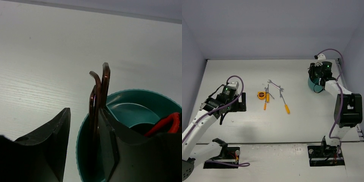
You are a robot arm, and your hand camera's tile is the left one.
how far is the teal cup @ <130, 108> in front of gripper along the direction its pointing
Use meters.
Looks like 0.048 m.
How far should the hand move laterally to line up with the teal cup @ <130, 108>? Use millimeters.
Just about 72 mm right.
